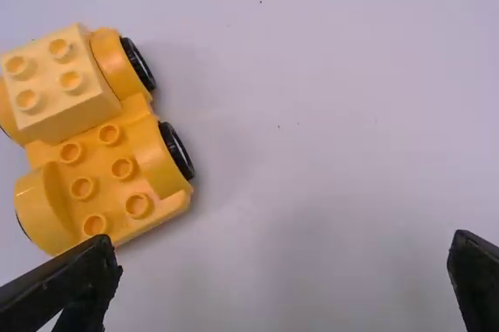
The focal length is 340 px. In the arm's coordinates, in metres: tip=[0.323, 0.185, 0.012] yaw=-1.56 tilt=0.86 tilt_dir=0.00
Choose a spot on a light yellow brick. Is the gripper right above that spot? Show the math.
Light yellow brick: pixel (61, 82)
Going straight down, the gripper lands at: (282, 259)
Error right in the image ≈ -0.080 m
Error up in the image ≈ 0.060 m
Image right, in the arm's axes = (cos(yaw), sin(yaw)) = (cos(-1.56), sin(-1.56)) = (0.011, -1.000)
Image up, in the arm's axes = (-sin(yaw), cos(yaw)) = (1.000, 0.011)
Move = error right · image right + error up · image up = -0.080 · (0.011, -1.000) + 0.060 · (1.000, 0.011) = (0.059, 0.081) m
New position = tip + move = (0.323, 0.185) + (0.059, 0.081) = (0.382, 0.266) m
Length of the move = √(0.059² + 0.081²) = 0.100 m
Lined up (within 0.02 m)? 0.100 ≥ 0.02, so no
